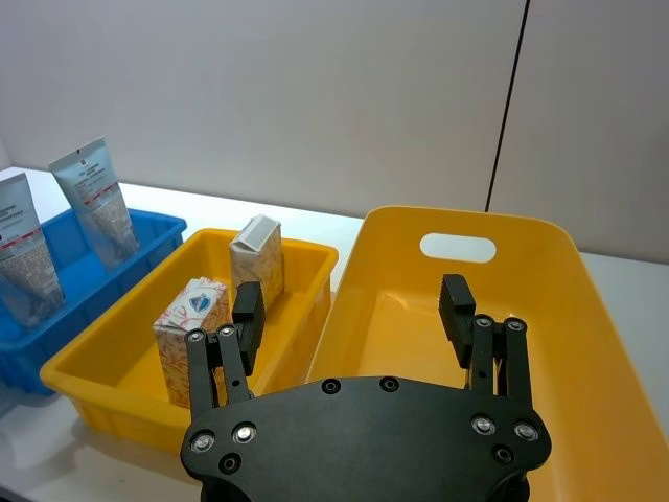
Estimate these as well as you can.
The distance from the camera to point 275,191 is 703 mm.
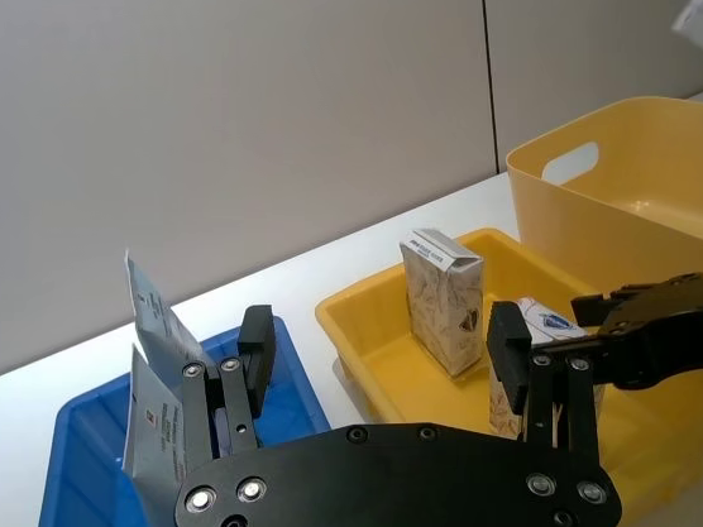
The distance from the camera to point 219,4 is 468 mm.
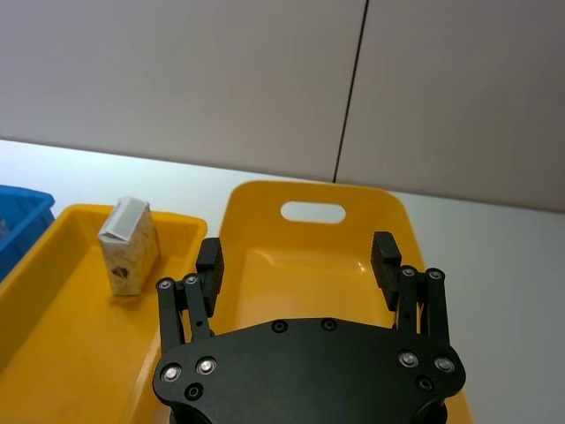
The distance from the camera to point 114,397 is 329 mm.
